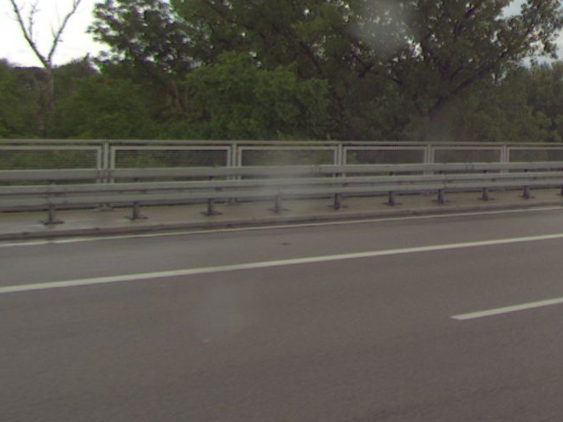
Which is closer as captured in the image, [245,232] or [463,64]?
[245,232]

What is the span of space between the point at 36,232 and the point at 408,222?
607 cm

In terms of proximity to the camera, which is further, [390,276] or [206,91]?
[206,91]

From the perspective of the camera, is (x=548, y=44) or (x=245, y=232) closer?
(x=245, y=232)

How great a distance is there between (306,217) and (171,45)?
33.0 m

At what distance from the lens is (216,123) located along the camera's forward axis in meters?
30.0

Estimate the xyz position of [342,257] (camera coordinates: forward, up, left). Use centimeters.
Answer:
(1089, -58, -79)

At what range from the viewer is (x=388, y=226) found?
14.6 metres

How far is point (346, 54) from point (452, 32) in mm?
6117

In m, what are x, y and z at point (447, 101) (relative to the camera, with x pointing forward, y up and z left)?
(34.04, 4.28, -6.70)

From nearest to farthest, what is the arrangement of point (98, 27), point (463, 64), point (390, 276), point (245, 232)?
point (390, 276)
point (245, 232)
point (463, 64)
point (98, 27)

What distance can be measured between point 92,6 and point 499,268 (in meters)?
44.0

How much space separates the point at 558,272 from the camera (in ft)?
30.2

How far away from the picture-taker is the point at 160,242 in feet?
42.8

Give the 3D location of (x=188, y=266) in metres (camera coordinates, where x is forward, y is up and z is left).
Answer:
(10.47, -0.61, 1.02)

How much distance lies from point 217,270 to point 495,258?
342 cm

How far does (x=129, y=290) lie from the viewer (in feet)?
29.5

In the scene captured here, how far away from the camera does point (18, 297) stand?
8863 millimetres

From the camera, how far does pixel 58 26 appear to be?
146 ft

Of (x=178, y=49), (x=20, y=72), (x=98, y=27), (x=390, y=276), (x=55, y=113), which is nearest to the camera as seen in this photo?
(x=390, y=276)

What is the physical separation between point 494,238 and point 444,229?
137 centimetres

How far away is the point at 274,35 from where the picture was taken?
38524mm

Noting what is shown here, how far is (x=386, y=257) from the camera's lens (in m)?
10.8
